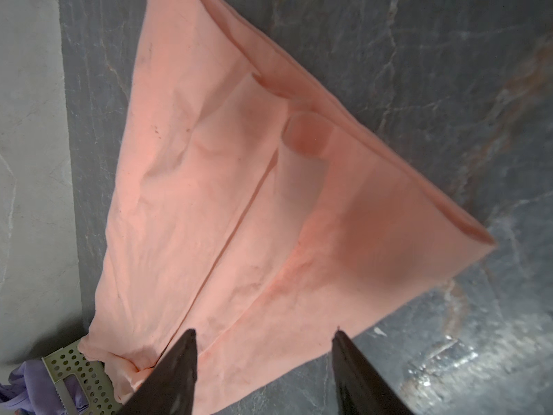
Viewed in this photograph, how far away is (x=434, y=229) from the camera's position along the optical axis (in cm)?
10.1

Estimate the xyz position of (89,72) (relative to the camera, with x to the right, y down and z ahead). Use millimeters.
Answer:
(-194, -131, 230)

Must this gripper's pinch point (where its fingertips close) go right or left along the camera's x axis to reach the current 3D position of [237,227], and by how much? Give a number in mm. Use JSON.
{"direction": "left", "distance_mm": 22}

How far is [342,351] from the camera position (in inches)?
3.18

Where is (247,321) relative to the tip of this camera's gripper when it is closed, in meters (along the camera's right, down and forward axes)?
(-0.018, 0.034, 0.089)

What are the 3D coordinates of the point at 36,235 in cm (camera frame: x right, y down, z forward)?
(-41.4, 4.5, 37.7)

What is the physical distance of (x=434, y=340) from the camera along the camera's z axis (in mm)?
112

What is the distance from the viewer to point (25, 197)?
1.097 ft

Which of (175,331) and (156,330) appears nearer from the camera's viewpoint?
(175,331)

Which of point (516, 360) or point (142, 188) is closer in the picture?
point (516, 360)

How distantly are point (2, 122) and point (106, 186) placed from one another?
6.04 inches

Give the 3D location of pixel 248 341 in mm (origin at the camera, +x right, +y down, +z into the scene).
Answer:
(-24, 103, 189)

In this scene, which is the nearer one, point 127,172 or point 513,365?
point 513,365

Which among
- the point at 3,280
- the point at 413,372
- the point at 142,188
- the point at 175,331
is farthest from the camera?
the point at 3,280

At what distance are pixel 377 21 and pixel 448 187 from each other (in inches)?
2.67

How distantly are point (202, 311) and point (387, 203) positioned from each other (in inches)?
7.03

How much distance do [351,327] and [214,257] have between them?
0.347 ft

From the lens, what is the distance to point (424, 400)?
12.2cm

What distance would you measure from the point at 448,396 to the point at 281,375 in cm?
10.7

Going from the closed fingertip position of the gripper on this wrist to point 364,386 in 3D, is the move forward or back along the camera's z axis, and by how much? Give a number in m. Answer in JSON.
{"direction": "back", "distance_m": 0.029}

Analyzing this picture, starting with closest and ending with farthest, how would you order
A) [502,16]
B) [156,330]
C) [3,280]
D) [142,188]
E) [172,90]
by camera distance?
[502,16] → [172,90] → [142,188] → [156,330] → [3,280]

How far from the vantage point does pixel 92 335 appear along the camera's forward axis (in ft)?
1.456

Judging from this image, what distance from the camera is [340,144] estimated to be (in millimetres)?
113

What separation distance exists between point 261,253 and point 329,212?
55 millimetres

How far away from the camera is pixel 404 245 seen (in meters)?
0.110

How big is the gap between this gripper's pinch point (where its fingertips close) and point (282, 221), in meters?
0.063

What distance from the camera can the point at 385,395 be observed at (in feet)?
0.205
